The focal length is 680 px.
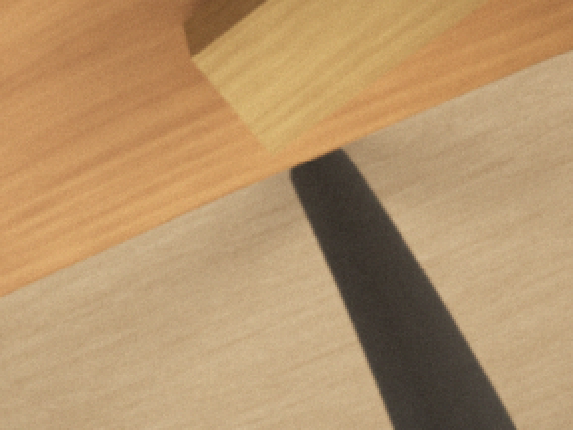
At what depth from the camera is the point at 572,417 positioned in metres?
1.295

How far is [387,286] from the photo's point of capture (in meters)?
0.618

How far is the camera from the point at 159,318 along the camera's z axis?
101.4cm

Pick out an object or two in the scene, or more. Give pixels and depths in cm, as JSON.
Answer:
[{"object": "block", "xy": [343, 2], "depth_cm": 15.3}]

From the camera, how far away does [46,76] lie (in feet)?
0.636

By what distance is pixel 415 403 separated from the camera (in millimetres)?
497

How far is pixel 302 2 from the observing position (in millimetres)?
152

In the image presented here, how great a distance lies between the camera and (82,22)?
189 mm

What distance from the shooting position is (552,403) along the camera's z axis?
126.1 cm
